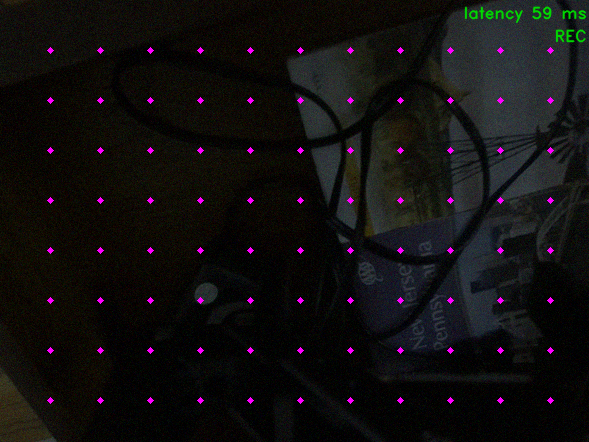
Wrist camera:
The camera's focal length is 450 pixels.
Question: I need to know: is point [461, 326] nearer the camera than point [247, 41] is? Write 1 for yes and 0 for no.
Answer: 0

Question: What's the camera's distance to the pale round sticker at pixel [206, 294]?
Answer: 200 mm.

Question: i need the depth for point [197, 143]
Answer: 222 mm.

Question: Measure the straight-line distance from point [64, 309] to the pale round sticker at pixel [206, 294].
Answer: 69 mm.

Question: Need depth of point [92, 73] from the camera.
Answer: 211 mm.

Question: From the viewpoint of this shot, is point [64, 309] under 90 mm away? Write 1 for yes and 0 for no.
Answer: 0

